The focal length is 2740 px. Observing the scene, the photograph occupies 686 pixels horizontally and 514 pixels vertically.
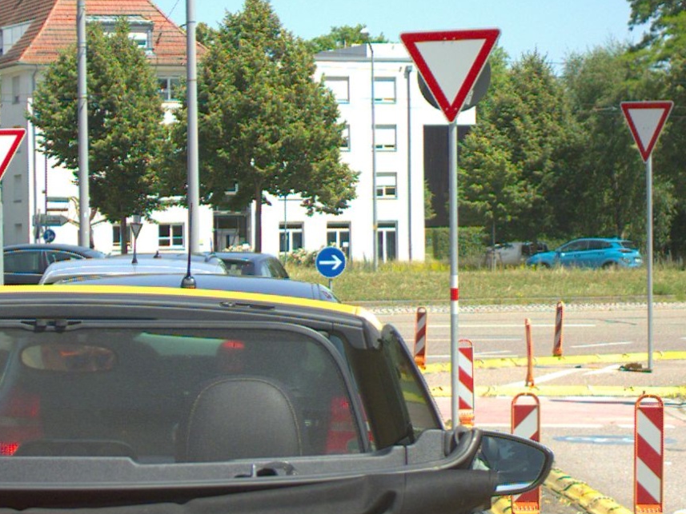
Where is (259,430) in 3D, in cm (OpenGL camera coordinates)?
(-14, -29, -465)

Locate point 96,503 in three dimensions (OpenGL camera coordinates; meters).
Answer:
(-0.41, -0.41, -4.53)

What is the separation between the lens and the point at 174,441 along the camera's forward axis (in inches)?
182

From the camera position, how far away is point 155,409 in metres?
4.65

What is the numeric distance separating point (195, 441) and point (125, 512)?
84 cm

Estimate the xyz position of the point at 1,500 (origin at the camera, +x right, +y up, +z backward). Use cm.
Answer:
(-51, -36, -407)

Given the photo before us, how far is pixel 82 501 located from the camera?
3834 millimetres

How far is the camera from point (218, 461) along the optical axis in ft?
15.2

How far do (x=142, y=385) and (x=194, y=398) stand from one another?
0.09m

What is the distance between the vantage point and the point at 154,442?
464cm

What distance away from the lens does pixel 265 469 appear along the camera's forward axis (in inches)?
182

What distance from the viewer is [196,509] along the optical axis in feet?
14.9

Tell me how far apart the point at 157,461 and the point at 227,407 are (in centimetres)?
15

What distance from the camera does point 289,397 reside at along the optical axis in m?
4.65

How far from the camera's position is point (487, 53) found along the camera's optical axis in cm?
2154
